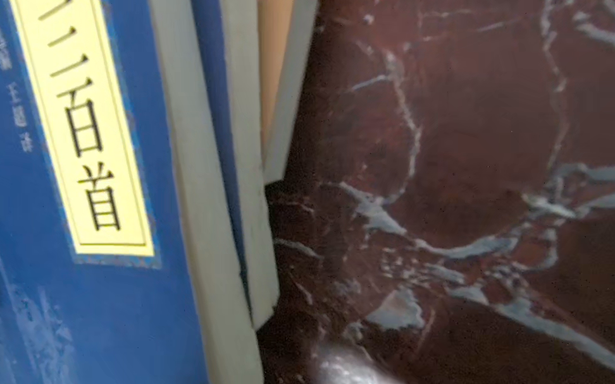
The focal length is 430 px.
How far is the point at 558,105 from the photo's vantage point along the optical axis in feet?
0.34

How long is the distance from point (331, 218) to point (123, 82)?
0.205 feet

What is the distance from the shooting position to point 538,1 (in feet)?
0.34

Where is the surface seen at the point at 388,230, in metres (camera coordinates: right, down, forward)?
(0.020, 0.010, 0.114)

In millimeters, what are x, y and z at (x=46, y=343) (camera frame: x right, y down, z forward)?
(-75, 40, 110)

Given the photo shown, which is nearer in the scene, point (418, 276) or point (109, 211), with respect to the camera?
point (109, 211)

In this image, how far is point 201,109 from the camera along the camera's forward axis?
8.0 centimetres

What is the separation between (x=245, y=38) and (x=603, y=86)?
2.95 inches

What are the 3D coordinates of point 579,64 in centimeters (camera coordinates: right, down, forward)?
(5.6, -2.4, 10.1)

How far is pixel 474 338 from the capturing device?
4.35 inches

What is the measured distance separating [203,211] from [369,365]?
0.219 ft

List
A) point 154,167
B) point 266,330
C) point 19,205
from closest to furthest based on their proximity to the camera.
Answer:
point 154,167
point 19,205
point 266,330

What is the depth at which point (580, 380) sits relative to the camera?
105 millimetres

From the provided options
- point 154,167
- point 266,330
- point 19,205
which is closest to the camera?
point 154,167

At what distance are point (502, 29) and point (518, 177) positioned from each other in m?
0.03

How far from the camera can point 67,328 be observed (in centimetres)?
10.4

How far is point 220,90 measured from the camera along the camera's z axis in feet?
0.27

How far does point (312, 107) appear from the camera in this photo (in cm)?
11.7

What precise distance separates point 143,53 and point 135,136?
0.048 feet

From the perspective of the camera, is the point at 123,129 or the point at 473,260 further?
the point at 473,260

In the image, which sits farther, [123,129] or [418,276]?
[418,276]

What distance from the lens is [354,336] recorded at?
119mm
